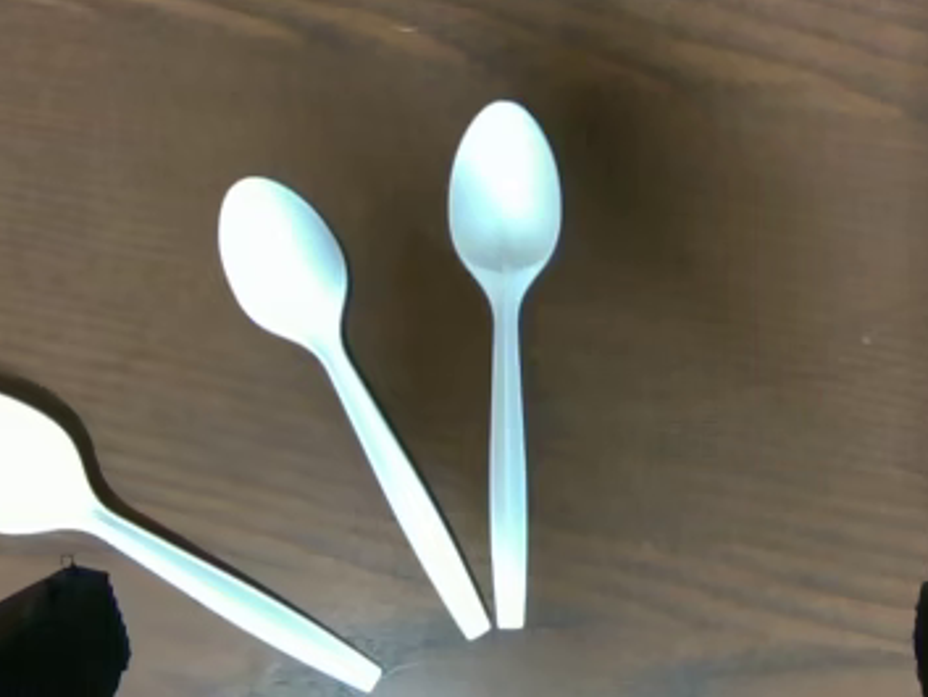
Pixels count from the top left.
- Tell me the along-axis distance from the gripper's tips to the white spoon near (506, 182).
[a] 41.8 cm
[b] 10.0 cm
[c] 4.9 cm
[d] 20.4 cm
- d
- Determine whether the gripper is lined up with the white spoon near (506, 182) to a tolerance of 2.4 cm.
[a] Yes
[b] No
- a
